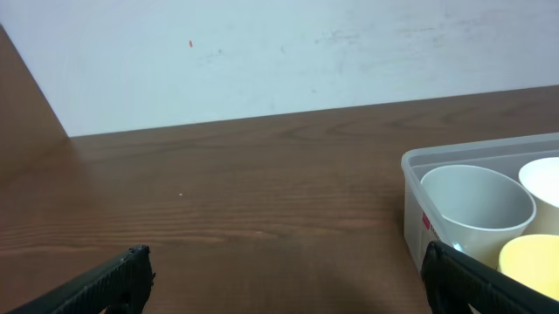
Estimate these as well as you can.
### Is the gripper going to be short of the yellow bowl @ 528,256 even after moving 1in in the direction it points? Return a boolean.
true

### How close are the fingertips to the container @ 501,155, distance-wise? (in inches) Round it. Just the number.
11

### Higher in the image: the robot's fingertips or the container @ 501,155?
the container @ 501,155

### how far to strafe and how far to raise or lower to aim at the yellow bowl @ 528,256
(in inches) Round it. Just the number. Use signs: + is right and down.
[6, 2]

